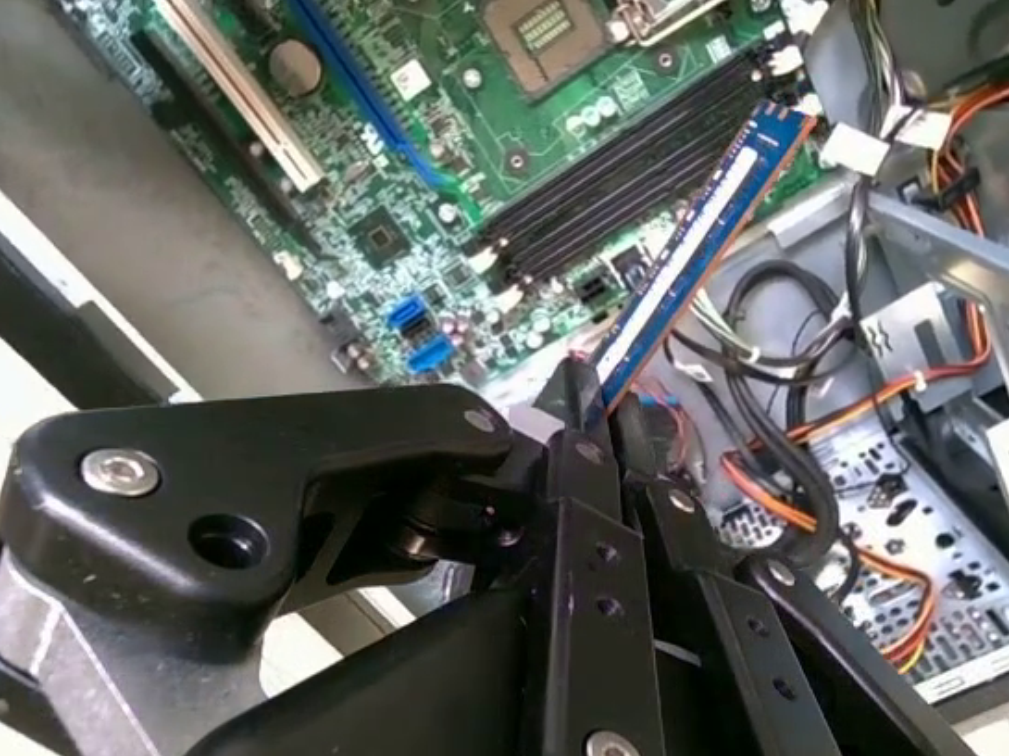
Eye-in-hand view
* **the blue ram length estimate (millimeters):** 64
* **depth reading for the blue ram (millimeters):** 144
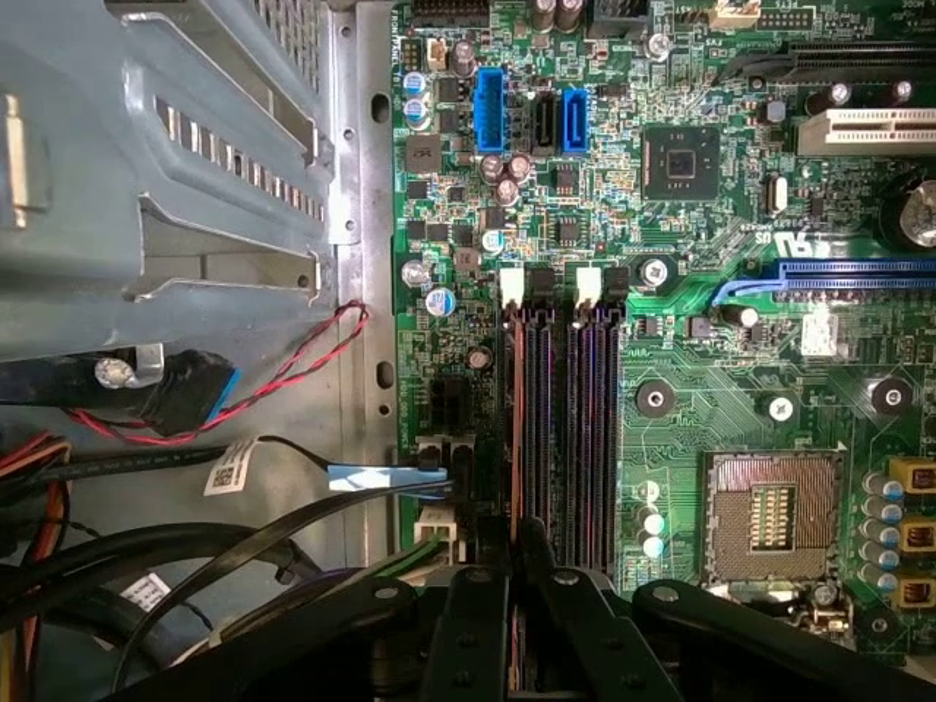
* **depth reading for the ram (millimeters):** 168
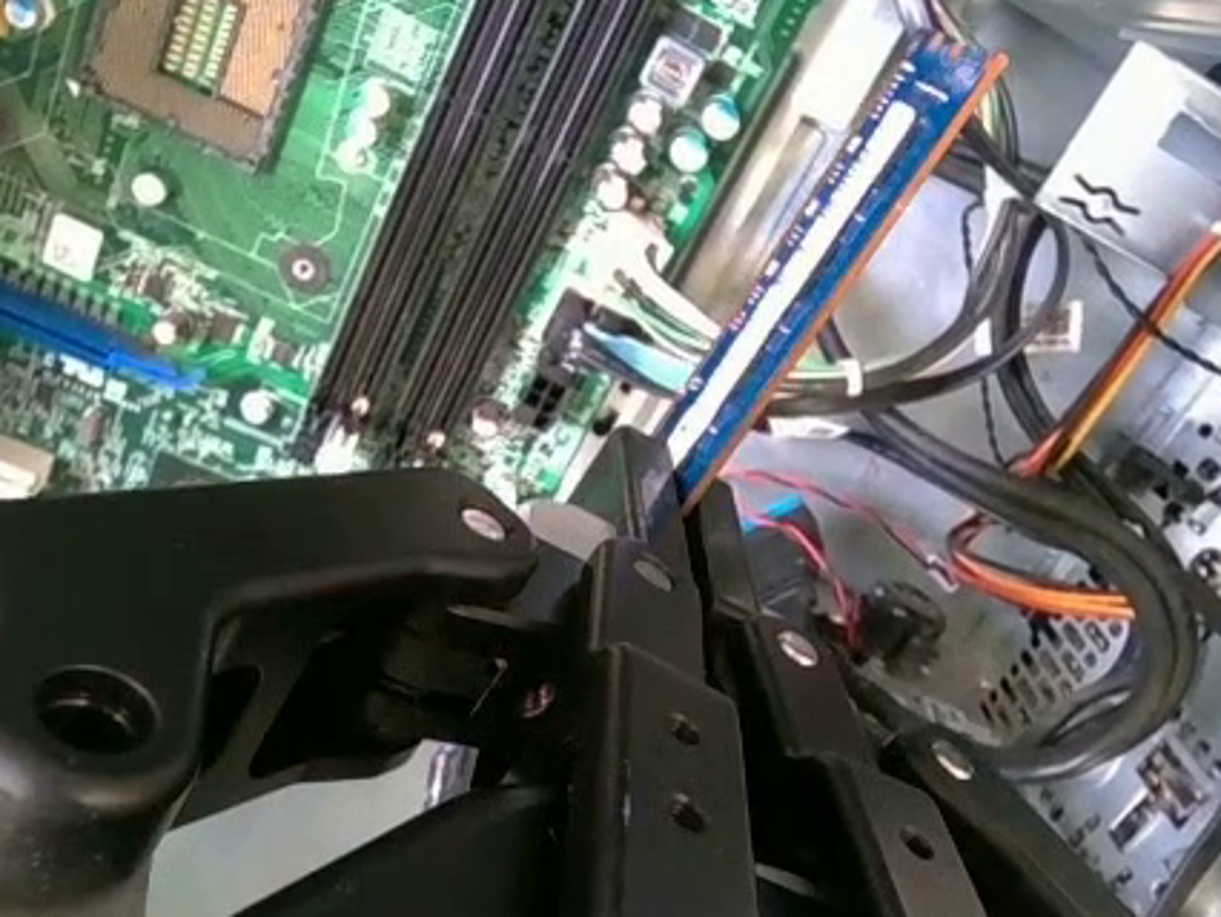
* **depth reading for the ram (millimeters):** 143
